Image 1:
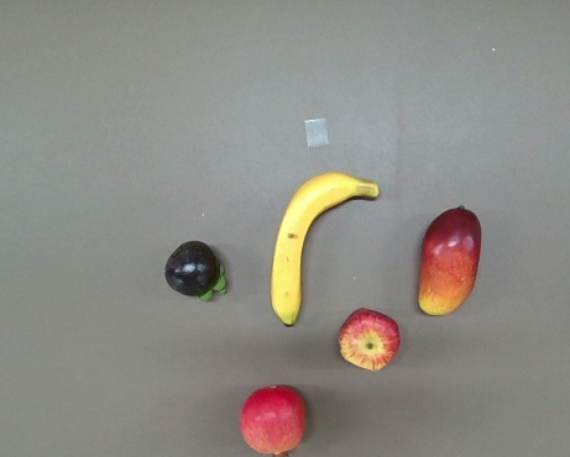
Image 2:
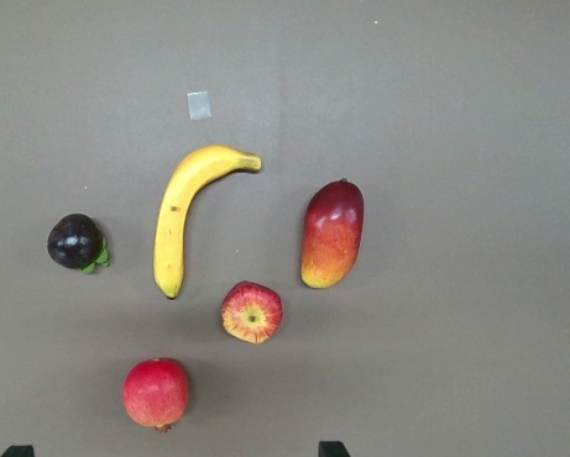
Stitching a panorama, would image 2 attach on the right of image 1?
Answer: yes
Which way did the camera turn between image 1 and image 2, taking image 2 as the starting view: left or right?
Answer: left
